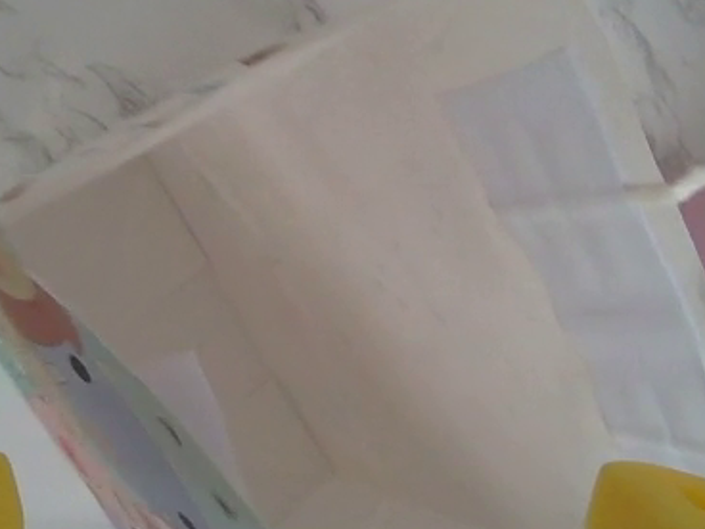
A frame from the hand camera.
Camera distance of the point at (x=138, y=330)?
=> ~14.1 in.
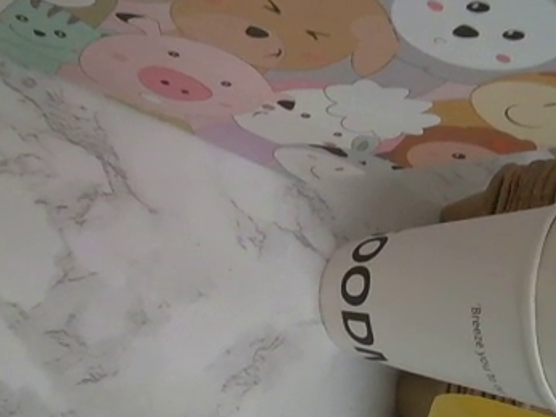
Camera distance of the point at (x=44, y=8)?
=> ~7.1 in.
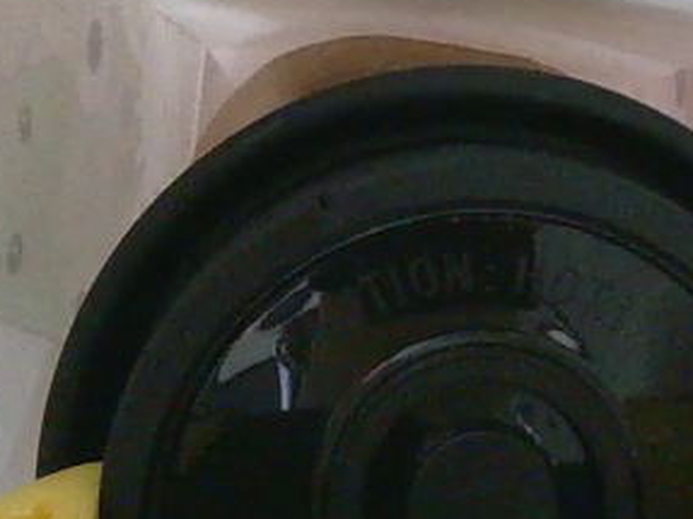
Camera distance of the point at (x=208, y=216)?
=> ~3.6 in.
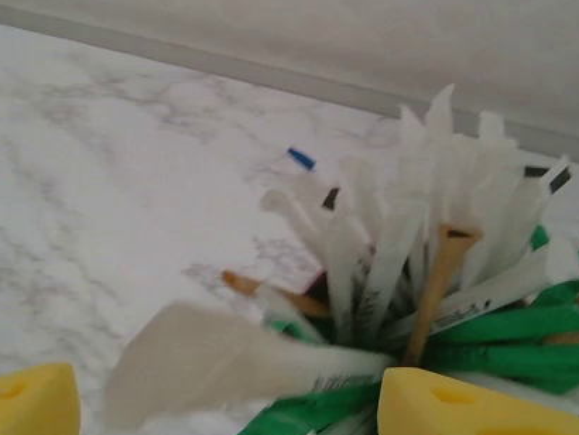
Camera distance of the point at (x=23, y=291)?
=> ~15.4 in.
